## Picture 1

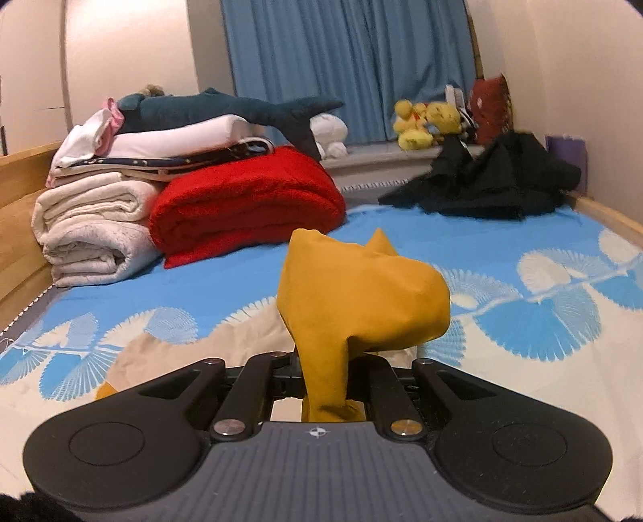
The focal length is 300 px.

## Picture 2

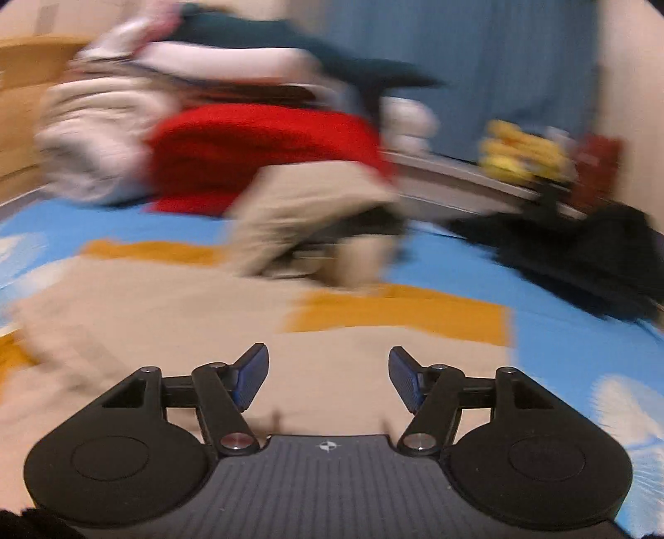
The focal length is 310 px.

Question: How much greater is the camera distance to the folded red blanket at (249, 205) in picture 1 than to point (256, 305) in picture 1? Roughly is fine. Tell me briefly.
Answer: Around 0.21 m, I think.

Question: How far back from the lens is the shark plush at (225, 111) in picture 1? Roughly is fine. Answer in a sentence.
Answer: It's about 0.90 m away.

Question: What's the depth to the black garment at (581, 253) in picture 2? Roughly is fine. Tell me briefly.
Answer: Roughly 0.57 m from the viewpoint.

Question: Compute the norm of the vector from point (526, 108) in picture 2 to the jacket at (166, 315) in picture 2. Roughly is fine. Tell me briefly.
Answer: Around 2.05 m.

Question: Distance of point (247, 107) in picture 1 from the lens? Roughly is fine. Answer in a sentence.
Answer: Point (247, 107) in picture 1 sits about 0.91 m away.

